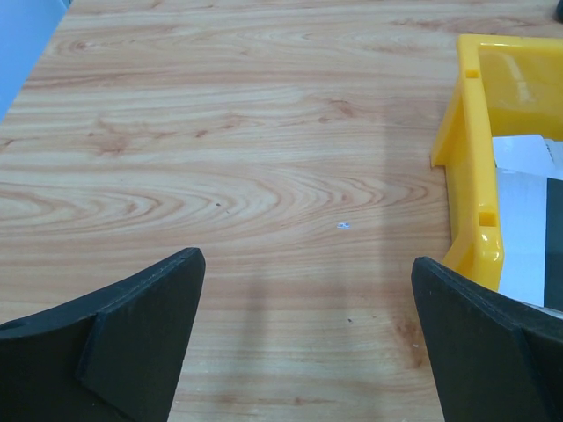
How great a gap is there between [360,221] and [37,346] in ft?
0.664

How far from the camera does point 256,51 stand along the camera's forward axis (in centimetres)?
34.6

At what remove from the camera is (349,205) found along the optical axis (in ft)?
0.827

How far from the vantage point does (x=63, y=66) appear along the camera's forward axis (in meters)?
0.364

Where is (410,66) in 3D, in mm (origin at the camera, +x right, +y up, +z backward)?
(109, 122, -315)

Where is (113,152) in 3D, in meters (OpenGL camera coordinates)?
(-0.129, 0.045, -0.300)

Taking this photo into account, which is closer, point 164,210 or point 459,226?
point 459,226

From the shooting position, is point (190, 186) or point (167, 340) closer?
point (167, 340)

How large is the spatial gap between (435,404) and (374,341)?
42 millimetres

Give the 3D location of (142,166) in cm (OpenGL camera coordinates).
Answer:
(-10.4, 3.3, -29.0)

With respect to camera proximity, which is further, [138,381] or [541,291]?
[541,291]

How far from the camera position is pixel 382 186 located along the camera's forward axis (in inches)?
10.10

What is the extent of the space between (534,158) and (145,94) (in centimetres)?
30.2

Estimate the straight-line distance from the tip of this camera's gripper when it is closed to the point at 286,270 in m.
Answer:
0.086

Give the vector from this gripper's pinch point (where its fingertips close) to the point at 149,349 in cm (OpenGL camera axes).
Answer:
(-4.5, -1.9, 4.1)

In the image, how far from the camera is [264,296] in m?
0.226

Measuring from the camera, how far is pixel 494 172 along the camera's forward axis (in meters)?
0.160

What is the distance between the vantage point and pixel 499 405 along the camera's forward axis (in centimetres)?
8.0

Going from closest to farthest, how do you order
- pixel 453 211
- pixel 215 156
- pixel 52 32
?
pixel 453 211, pixel 215 156, pixel 52 32

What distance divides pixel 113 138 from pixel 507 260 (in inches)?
11.45

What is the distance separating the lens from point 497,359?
0.080 m

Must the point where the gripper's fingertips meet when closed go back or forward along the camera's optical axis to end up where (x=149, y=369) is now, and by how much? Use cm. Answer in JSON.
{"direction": "back", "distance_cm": 4.1}

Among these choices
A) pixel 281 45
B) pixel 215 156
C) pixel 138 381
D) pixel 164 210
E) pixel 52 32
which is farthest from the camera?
pixel 52 32

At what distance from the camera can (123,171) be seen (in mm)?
289

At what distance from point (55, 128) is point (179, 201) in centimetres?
14.0

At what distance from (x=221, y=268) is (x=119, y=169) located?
0.119 m

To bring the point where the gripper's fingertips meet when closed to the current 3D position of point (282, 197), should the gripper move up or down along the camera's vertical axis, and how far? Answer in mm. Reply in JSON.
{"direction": "up", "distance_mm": 29}
